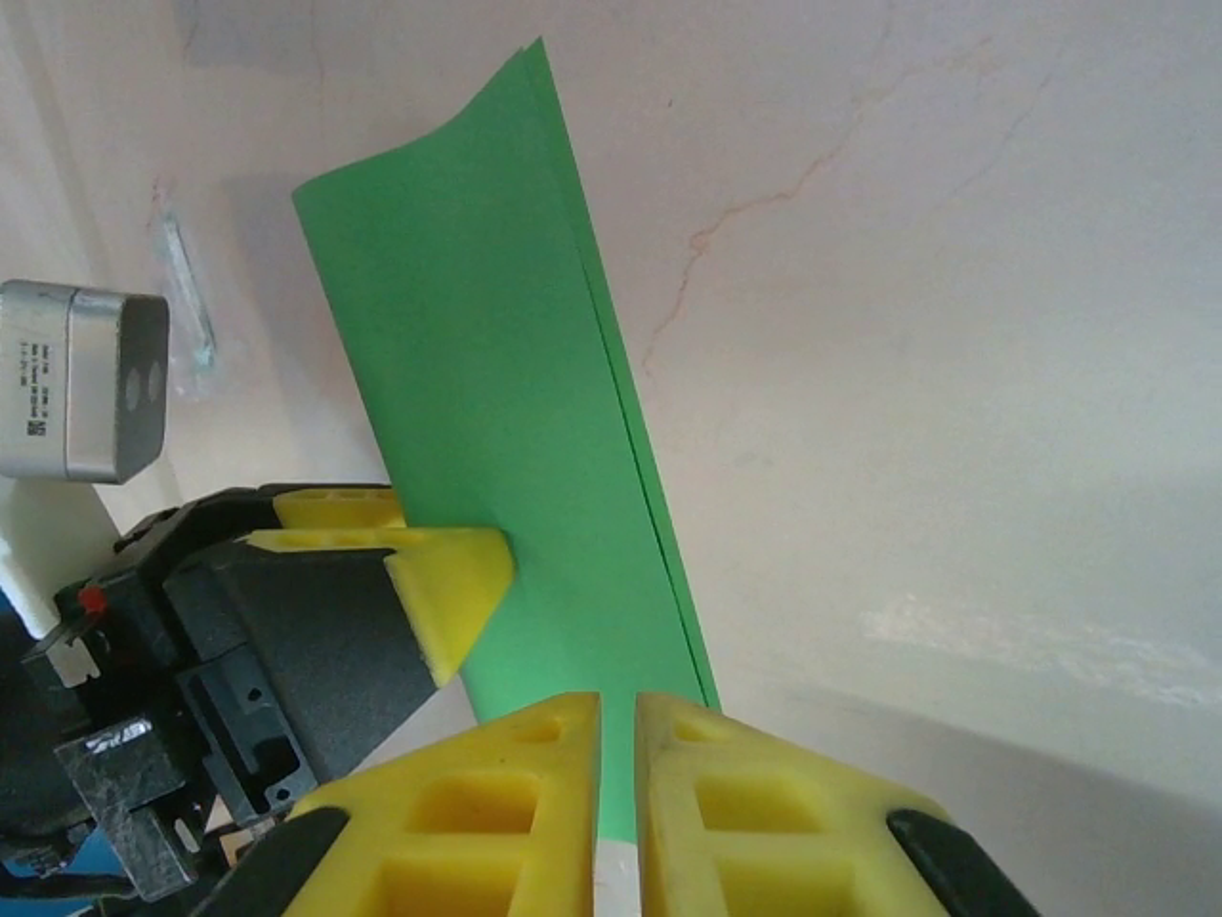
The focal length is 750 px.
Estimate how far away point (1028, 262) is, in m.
0.09
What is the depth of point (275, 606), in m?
0.16
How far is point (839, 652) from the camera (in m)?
0.13
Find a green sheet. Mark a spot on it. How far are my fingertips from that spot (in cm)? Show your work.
Where the fingertips would meet: at (618, 727), depth ≈ 9.4 cm
Green sheet: at (451, 243), depth ≈ 18.6 cm
Forward = object depth - fingertip depth = 18.6 - 9.4 = 9.2 cm
Right of the fingertips ≈ -4.0 cm
Down from the fingertips ≈ -8.7 cm
Total distance = √(forward² + right² + down²) = √(9.2² + (-4.0)² + (-8.7)²) = 13.3 cm
